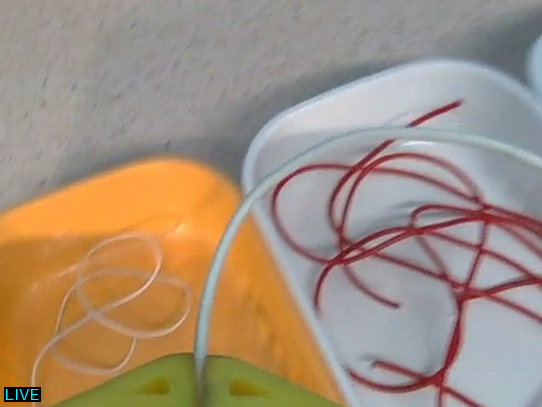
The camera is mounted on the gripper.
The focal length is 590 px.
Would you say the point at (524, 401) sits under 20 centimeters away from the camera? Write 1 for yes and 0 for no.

0

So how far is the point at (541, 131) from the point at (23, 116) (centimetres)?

33.8 centimeters

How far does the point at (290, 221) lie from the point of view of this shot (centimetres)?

36.2 centimeters

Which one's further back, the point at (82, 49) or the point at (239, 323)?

The point at (82, 49)

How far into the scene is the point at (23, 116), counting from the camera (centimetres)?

42.1 centimeters

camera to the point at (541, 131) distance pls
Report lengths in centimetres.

32.7 centimeters

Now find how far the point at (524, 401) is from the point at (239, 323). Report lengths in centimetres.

14.5 centimeters

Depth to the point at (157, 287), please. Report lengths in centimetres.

34.5 centimeters

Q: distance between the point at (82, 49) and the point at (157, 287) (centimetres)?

22.0 centimeters

